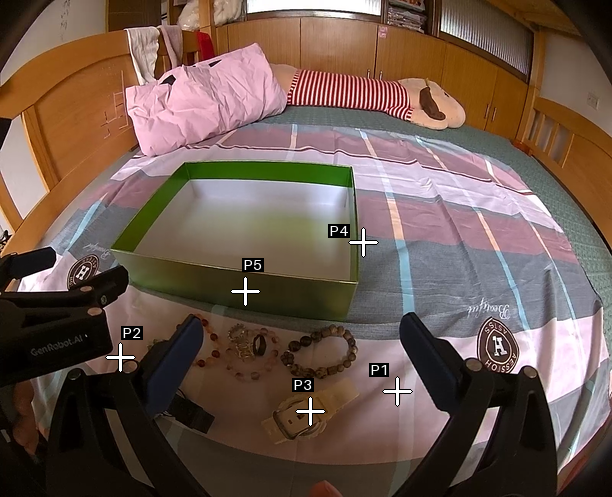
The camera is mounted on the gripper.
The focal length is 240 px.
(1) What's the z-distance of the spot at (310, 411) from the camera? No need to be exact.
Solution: 134 millimetres
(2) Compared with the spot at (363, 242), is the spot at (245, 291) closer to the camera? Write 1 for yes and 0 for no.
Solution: 1
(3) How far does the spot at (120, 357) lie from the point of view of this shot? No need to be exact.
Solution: 194 millimetres
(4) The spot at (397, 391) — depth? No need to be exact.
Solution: 185 millimetres
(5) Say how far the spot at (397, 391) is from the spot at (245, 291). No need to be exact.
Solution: 181 millimetres
